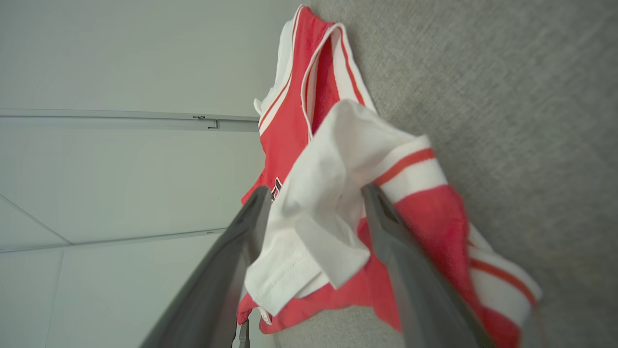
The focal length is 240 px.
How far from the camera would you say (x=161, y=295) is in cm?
103.3

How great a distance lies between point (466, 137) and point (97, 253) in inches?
53.63

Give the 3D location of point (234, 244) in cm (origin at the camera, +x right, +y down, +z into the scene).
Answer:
(-2.4, 2.3, 7.6)

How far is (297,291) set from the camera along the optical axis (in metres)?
0.13

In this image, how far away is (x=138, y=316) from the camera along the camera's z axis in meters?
0.97

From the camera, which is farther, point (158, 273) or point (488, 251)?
point (158, 273)

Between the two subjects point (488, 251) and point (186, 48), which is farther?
point (186, 48)

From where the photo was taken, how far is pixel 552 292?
6.1 centimetres

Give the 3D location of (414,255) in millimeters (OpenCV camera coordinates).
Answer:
(30, 24, 69)

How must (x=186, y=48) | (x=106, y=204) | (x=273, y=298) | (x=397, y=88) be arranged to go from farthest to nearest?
1. (x=106, y=204)
2. (x=186, y=48)
3. (x=273, y=298)
4. (x=397, y=88)

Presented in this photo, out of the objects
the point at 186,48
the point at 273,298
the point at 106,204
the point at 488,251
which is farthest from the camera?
the point at 106,204

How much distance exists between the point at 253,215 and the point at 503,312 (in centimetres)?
8.1

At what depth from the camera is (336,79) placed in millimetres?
135

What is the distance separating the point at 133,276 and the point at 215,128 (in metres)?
0.80

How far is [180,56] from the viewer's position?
0.55 meters

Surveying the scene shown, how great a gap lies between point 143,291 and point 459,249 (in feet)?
4.29

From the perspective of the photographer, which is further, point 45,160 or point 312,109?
point 45,160

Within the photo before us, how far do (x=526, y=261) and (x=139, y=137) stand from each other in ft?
2.65

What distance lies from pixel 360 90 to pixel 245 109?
677 millimetres

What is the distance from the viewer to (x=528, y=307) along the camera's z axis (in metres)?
0.06

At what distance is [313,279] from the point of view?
12.5cm

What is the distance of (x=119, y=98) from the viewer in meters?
0.57

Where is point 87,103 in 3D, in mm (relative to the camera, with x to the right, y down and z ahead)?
(-536, -166, 553)
